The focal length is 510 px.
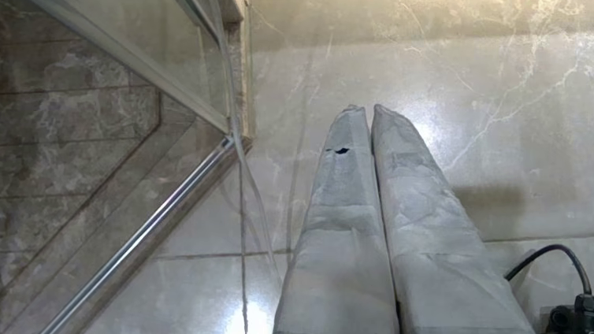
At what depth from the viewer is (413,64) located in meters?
0.793

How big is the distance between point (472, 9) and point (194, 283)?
1.973ft

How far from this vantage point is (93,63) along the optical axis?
2.656 ft

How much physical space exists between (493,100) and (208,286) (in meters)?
0.516

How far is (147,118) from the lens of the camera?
31.41 inches

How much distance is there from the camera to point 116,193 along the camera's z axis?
0.781 m

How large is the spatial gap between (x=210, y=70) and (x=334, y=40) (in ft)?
0.772

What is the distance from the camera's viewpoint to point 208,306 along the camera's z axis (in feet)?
2.554

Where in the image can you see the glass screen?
(16, 95)

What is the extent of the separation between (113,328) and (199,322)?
0.128m

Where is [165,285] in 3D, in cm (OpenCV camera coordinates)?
(-19.3, 17.6, 78.6)

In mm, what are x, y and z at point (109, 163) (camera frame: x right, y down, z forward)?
(-278, -6, 787)

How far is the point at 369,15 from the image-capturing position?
2.640ft

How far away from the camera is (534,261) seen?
754 millimetres

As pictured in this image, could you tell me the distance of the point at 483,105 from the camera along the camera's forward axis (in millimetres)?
779
